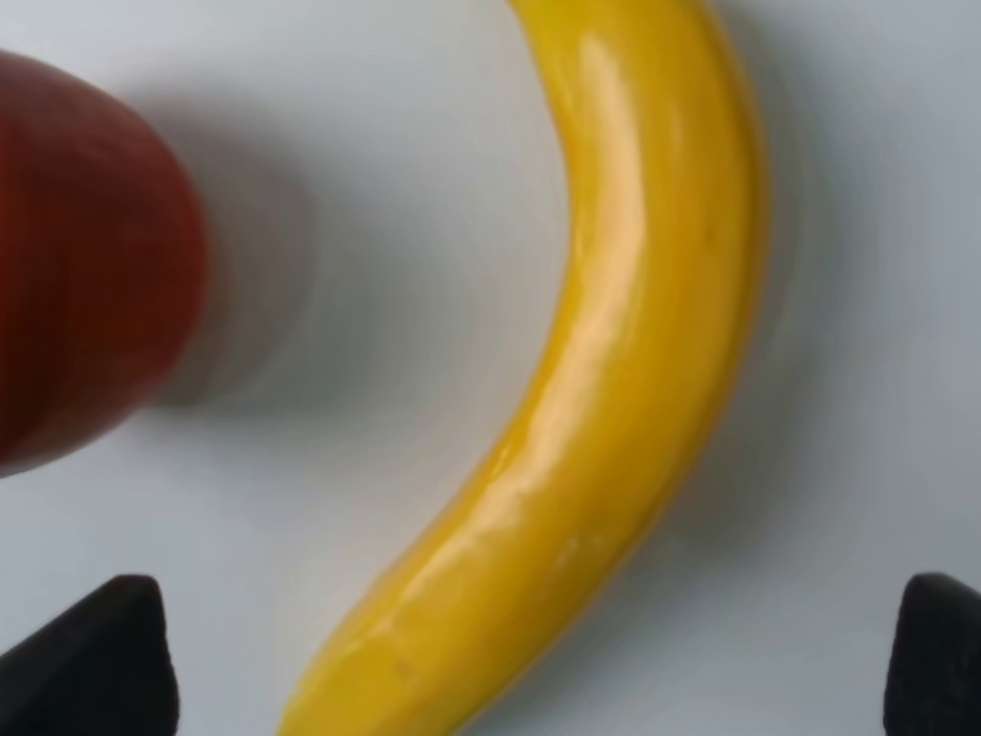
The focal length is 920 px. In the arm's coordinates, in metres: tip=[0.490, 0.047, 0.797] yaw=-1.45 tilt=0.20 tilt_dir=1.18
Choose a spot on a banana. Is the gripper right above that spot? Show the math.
Banana: at (613, 385)
Where the gripper would land: (557, 474)
Error right in the picture ≈ 0.009 m
Error up in the picture ≈ 0.016 m
Picture right, in the arm's axes = (cos(yaw), sin(yaw)) = (cos(-1.45), sin(-1.45)) = (0.121, -0.993)
Picture up, in the arm's axes = (-sin(yaw), cos(yaw)) = (0.993, 0.121)
Move = error right × picture right + error up × picture up = 0.009 × (0.121, -0.993) + 0.016 × (0.993, 0.121) = (0.017, -0.007) m
Goal = tip + move = (0.490, 0.047) + (0.017, -0.007) = (0.507, 0.040) m
Length of the move = √(0.017² + (-0.007)²) = 0.018 m
Lined up (within 0.02 m)? 0.018 < 0.02, so yes
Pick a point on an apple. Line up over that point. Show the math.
Apple: at (77, 261)
Where the gripper would land: (557, 474)
Error right in the picture ≈ -0.076 m
Error up in the picture ≈ 0.038 m
Picture right, in the arm's axes = (cos(yaw), sin(yaw)) = (cos(-1.45), sin(-1.45)) = (0.121, -0.993)
Picture up, in the arm's axes = (-sin(yaw), cos(yaw)) = (0.993, 0.121)
Move = error right × picture right + error up × picture up = -0.076 × (0.121, -0.993) + 0.038 × (0.993, 0.121) = (0.029, 0.080) m
Goal = tip + move = (0.490, 0.047) + (0.029, 0.080) = (0.519, 0.127) m
Length of the move = √(0.029² + 0.080²) = 0.085 m
Lined up already (within 0.02 m)? 0.085 ≥ 0.02, so no
